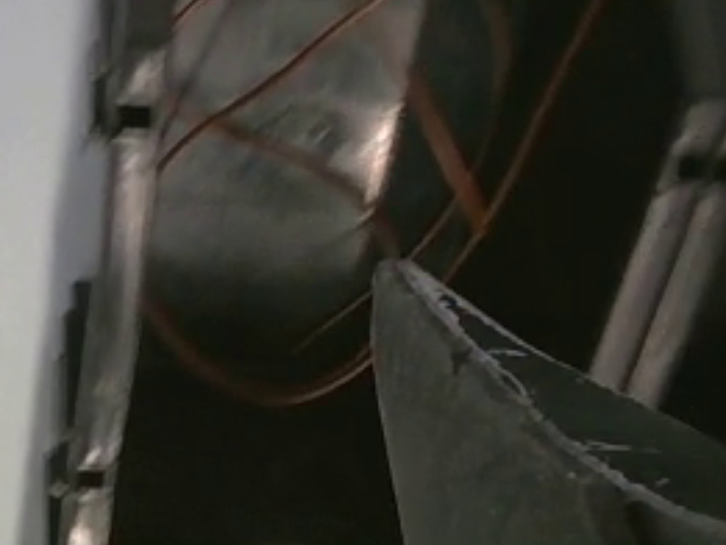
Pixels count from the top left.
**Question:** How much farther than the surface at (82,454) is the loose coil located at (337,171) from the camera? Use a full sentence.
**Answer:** Along the depth axis, the loose coil located at (337,171) lies beyond the surface at (82,454) by 6.3cm.

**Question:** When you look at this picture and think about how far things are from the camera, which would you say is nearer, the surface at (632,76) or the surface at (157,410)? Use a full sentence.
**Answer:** Of the surface at (632,76) and the surface at (157,410), the lower depth value goes to the surface at (632,76).

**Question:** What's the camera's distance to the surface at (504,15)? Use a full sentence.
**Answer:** In this image, the depth of the surface at (504,15) is roughly 28.9cm.

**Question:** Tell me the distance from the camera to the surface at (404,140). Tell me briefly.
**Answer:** Measured from the camera, the surface at (404,140) is 30.2cm away.

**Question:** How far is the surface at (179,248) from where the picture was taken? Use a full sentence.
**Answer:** Looking through the camera, the surface at (179,248) is about 30.4cm away.

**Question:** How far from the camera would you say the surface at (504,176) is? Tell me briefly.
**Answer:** Measured from the camera, the surface at (504,176) is 29.9cm away.

